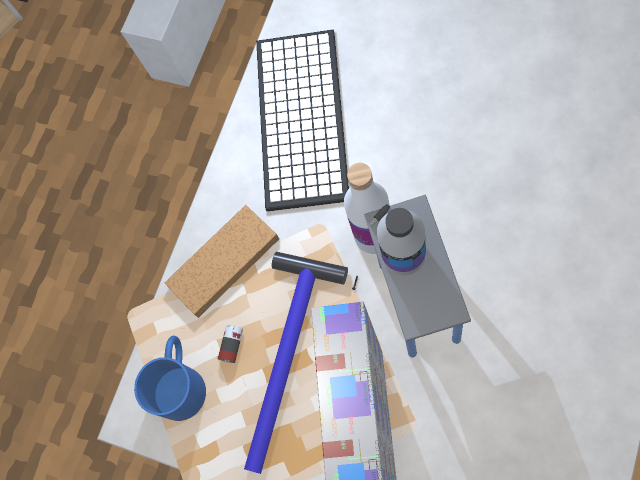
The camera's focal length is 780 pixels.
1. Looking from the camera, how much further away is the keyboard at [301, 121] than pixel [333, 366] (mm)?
It's 415 mm deeper.
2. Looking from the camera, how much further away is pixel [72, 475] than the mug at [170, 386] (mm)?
It's 854 mm deeper.
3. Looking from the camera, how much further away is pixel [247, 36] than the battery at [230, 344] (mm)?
It's 1213 mm deeper.
